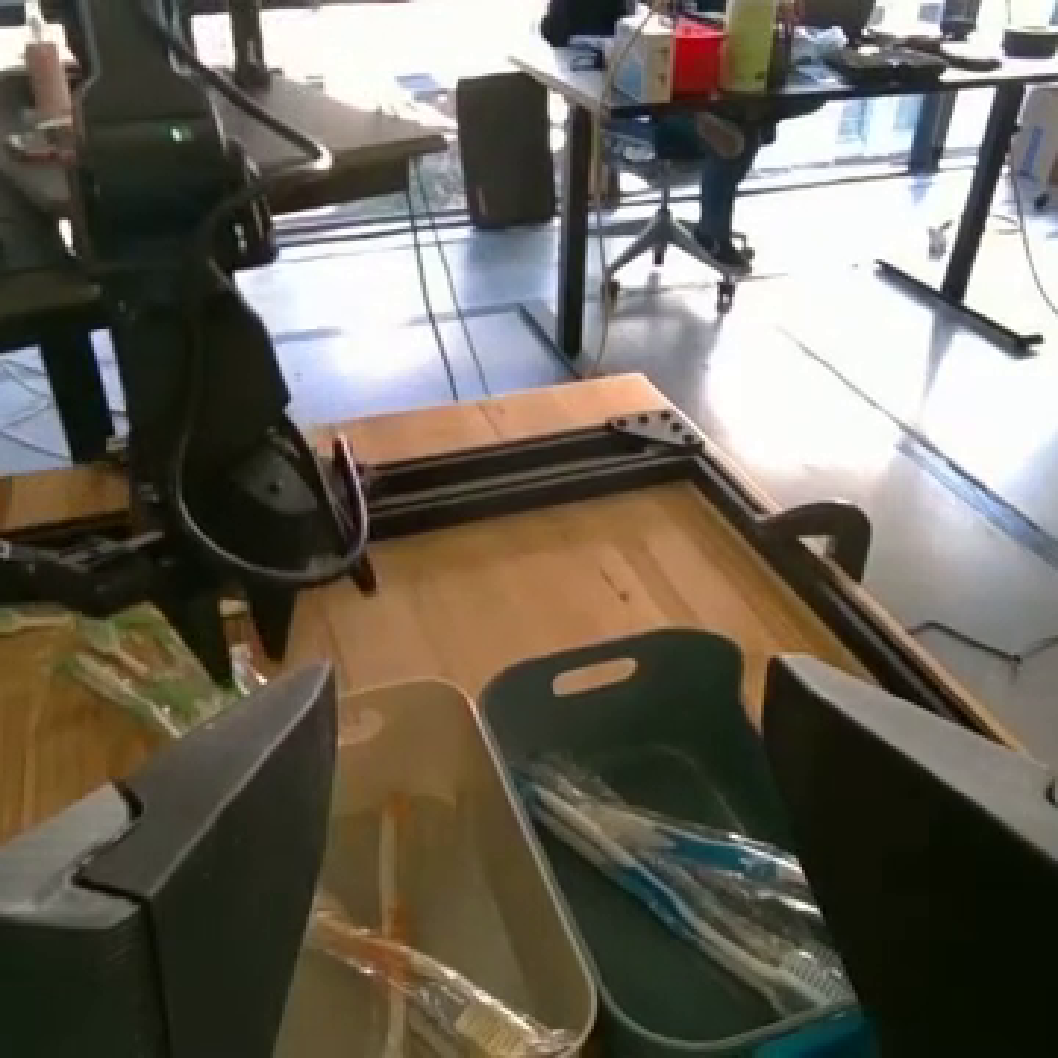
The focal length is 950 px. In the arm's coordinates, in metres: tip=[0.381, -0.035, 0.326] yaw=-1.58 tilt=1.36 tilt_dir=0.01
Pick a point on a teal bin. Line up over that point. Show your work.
Teal bin: at (650, 724)
Spot straight below the gripper: below the image
Gap right in the image ≈ 0.066 m
Gap up in the image ≈ 0.296 m
Image right, in the arm's axes = (cos(yaw), sin(yaw)) = (cos(-1.58), sin(-1.58)) = (-0.009, -1.000)
Image up, in the arm's axes = (-sin(yaw), cos(yaw)) = (1.000, -0.009)
Move = gap right * image right + gap up * image up = 0.066 * (-0.009, -1.000) + 0.296 * (1.000, -0.009) = (0.295, -0.069) m
Target = tip + move = (0.381, -0.035) + (0.295, -0.069) = (0.676, -0.104) m
Length of the move = sqrt(0.295^2 + (-0.069)^2) = 0.303 m
Lined up before the move (within 0.02 m)? 0.303 >= 0.02, so no
